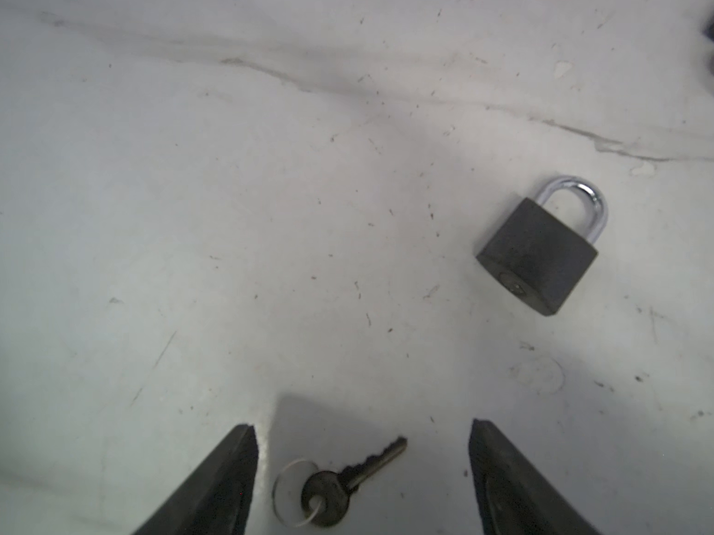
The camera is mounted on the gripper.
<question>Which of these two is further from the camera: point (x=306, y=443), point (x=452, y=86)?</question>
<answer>point (x=452, y=86)</answer>
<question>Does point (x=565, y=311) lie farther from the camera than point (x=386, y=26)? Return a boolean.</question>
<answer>false</answer>
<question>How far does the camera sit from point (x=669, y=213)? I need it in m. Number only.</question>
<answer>0.12</answer>
